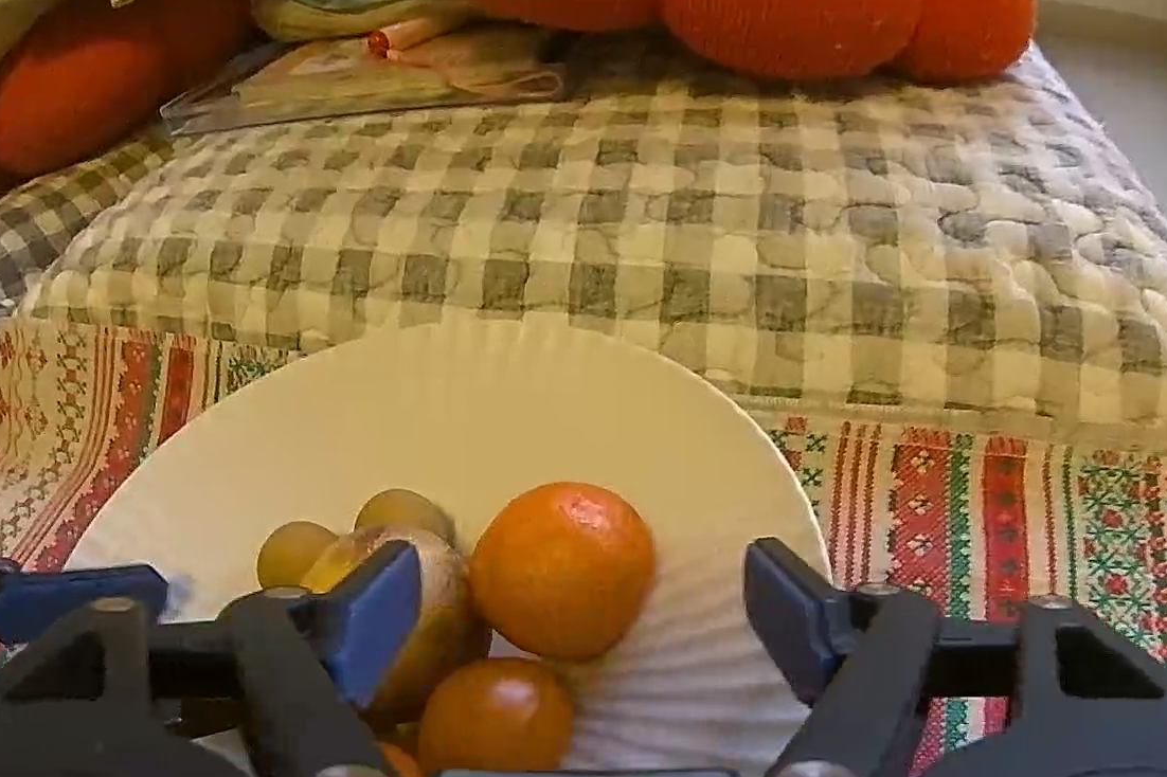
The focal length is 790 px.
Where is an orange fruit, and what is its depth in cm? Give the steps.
Location: (561, 571)
Opposite edges: (510, 640), (619, 497)
Size in pixels = sqrt((619 - 510)**2 + (640 - 497)**2) = 180 px
Real size ~ 4.2 cm
Distance from the camera = focal length * real size / size in pixels = 790 * 4.2 / 180 = 18.4 cm
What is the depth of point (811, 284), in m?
0.244
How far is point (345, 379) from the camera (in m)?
0.257
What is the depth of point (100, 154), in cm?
47.0
